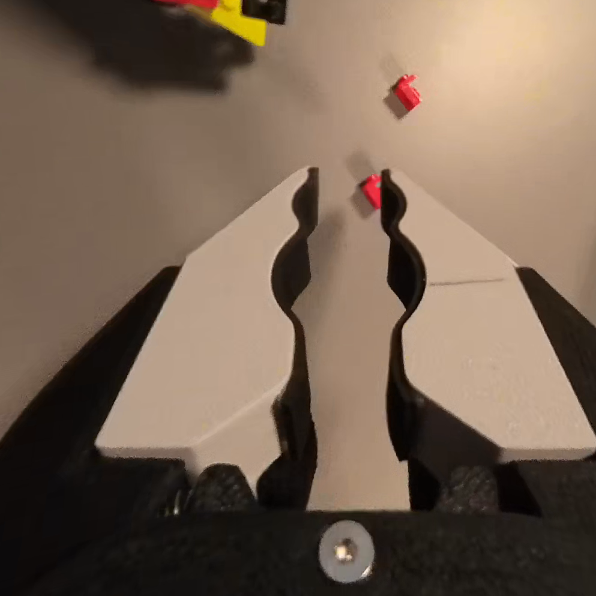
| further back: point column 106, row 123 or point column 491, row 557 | point column 106, row 123 |
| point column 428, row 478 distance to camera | 0.183 m |
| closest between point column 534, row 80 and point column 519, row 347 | point column 519, row 347 |
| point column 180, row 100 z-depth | 0.162 m |
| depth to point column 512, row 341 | 0.078 m |
